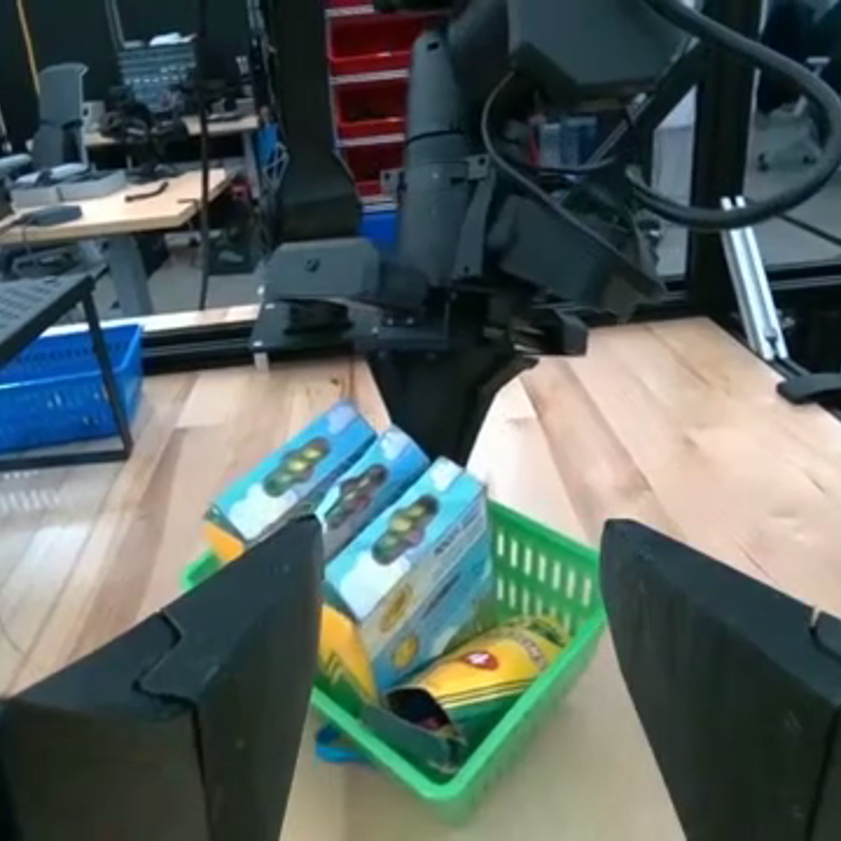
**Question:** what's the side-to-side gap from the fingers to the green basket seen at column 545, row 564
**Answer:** Probably 49 millimeters right.

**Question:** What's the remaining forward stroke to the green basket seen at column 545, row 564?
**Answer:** Approx. 173 millimeters.

